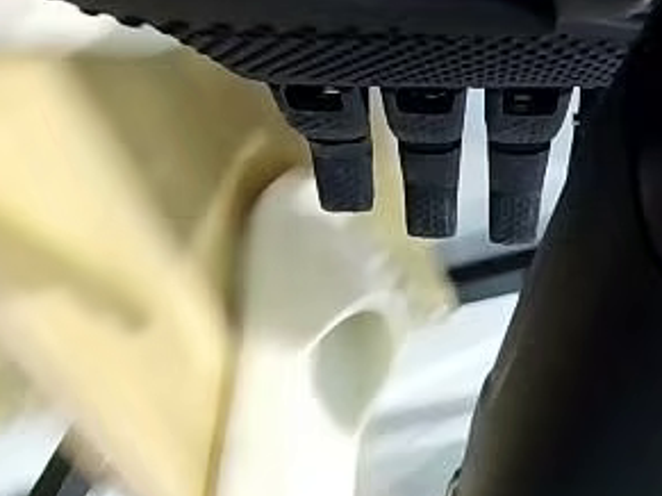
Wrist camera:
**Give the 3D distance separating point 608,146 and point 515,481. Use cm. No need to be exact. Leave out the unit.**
4

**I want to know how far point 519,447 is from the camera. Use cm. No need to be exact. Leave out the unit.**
7

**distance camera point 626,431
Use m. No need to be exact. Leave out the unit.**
0.06

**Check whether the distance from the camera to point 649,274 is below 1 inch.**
no

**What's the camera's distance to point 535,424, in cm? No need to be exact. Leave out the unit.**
7

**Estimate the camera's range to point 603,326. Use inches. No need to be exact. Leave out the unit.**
2

